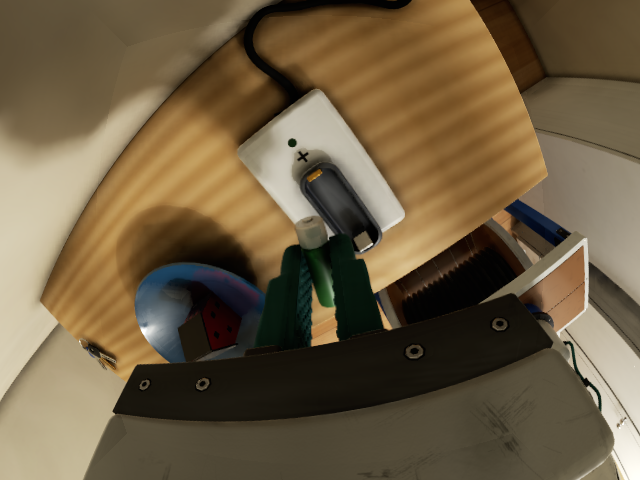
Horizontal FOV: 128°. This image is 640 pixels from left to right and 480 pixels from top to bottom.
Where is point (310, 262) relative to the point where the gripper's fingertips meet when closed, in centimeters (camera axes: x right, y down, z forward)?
(-0.5, 0.3, -1.4)

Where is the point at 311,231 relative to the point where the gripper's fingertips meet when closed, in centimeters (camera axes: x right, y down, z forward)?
(-0.4, -1.2, -2.2)

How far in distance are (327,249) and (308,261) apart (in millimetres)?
11

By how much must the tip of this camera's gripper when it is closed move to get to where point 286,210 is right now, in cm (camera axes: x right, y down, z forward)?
(-2.3, -2.9, 4.2)

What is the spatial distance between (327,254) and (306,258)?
10mm

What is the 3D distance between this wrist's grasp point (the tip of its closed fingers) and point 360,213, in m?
0.057

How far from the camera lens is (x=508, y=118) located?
184 mm

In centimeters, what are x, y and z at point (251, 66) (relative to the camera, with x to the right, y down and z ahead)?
(-4.8, -12.1, 17.0)

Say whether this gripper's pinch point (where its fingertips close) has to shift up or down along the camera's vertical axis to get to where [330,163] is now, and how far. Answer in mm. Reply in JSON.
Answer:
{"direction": "up", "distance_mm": 56}

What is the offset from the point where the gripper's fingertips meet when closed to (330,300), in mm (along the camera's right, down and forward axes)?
(5, 23, -5)

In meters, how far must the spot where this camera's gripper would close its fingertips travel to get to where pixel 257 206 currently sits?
0.087

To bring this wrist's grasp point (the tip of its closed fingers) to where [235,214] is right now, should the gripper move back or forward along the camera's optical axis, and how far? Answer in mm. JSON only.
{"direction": "forward", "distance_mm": 66}

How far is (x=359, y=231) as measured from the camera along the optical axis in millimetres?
194

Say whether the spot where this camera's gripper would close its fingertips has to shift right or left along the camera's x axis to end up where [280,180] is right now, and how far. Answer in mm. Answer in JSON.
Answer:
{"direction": "left", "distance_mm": 26}

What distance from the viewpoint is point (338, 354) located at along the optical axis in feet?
0.199

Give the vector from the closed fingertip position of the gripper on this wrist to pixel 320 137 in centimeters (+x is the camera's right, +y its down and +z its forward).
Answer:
(0.0, -7.3, 2.0)

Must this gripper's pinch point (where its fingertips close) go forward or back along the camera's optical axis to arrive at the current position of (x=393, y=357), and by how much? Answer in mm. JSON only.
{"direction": "back", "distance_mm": 97}

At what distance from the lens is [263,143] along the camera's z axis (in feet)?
0.569

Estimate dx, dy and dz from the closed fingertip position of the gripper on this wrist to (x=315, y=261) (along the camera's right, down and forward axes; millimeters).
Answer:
(-2, 2, -15)

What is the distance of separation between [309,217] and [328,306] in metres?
0.049
